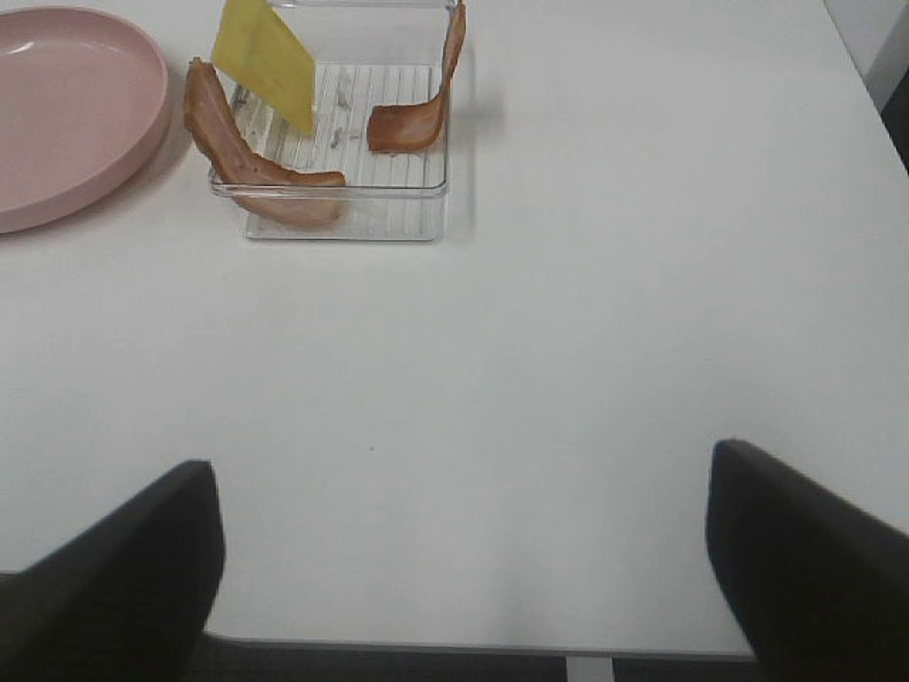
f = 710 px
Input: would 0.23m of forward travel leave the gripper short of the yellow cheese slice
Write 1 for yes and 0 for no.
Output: 1
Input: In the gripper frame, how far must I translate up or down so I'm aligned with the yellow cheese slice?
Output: 0.066m up.
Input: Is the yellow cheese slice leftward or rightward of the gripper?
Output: Left.
